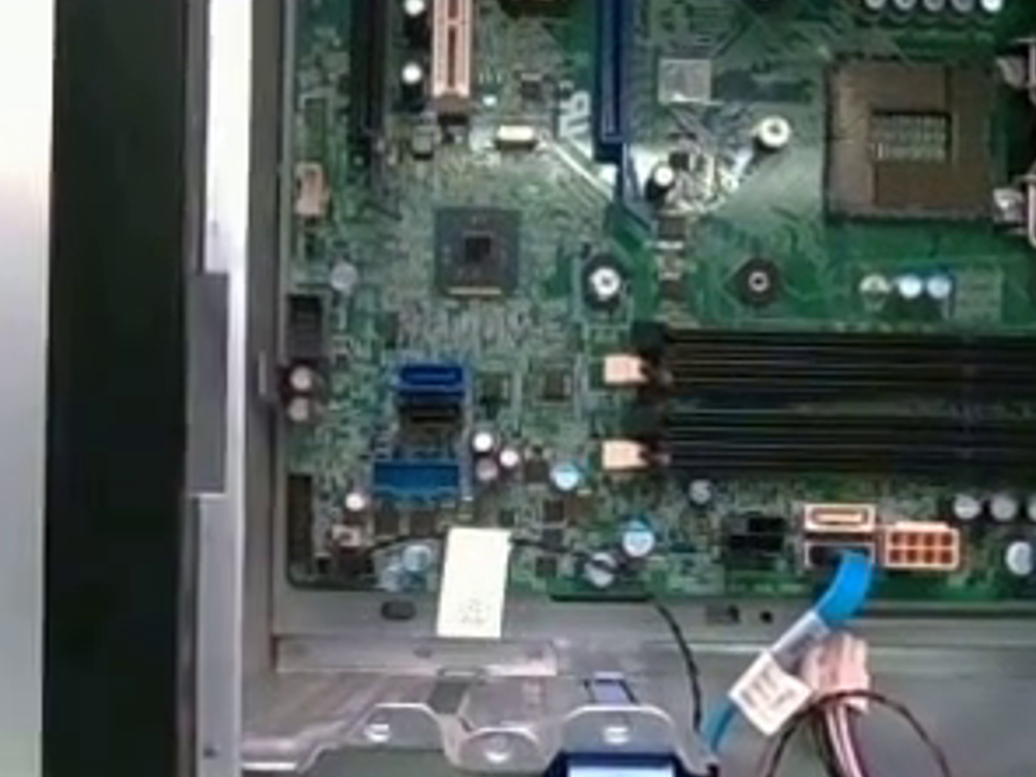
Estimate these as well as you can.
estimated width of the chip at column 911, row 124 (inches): 1.6
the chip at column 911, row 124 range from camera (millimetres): 353
